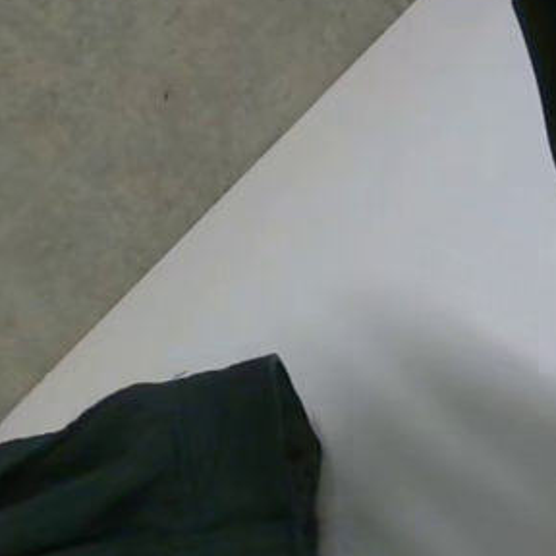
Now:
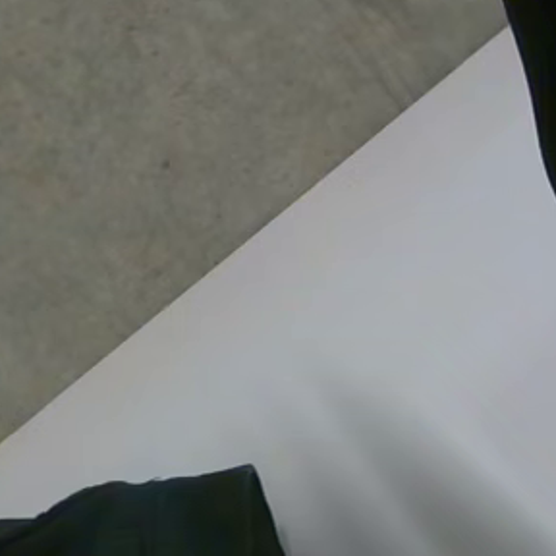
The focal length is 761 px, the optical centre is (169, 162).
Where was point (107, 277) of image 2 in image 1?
[119, 214]
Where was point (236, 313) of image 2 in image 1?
[252, 231]
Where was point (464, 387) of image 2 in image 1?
[485, 258]
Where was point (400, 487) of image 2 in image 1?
[429, 361]
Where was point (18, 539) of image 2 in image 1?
[51, 450]
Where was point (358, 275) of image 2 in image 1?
[369, 174]
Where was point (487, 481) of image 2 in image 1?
[516, 341]
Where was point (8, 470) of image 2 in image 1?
[43, 411]
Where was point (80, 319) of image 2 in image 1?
[97, 259]
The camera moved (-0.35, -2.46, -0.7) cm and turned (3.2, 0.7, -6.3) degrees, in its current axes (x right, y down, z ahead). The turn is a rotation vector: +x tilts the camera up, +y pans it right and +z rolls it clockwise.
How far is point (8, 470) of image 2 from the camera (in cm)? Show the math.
In image 1: (43, 411)
Lens distortion: small
Corrected for the turn = (43, 411) rotated by (-3.2, -0.7, 6.3) degrees = (1, 443)
Disparity in y = 443 - 470 = -27 px
Pixels from centre = 443 - 162 = 281 px
Depth = (focal length * move down - pixels from centre * move ahead) / disparity = (761 * (-2.46) - 281 * (-0.7)) / (-27) = (-1872.06 - (-196.7)) / (-27) = -1675.36 / (-27) = 62.1 cm
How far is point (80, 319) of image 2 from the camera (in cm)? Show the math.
In image 1: (97, 259)
Lens distortion: small
Corrected for the turn = (97, 259) rotated by (-3.2, -0.7, 6.3) degrees = (74, 293)
Disparity in y = 293 - 319 = -26 px
Pixels from centre = 293 - 162 = 131 px
Depth = (focal length * move down - pixels from centre * move ahead) / disparity = (761 * (-2.46) - 131 * (-0.7)) / (-26) = (-1872.06 - (-91.7)) / (-26) = -1780.36 / (-26) = 68.5 cm
